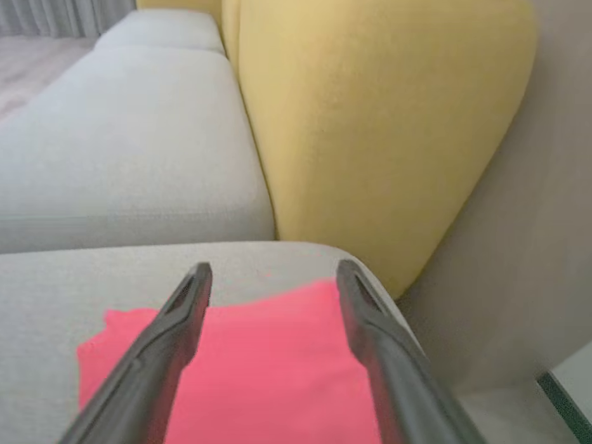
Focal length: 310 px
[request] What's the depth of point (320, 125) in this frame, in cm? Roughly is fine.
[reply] approximately 42 centimetres
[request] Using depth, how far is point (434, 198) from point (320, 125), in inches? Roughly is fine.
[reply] approximately 9 inches
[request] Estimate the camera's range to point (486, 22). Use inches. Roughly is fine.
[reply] approximately 14 inches
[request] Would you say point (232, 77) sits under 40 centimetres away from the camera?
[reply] no
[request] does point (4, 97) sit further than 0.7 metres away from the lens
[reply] yes
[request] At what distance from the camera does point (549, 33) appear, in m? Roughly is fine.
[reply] approximately 0.41 metres
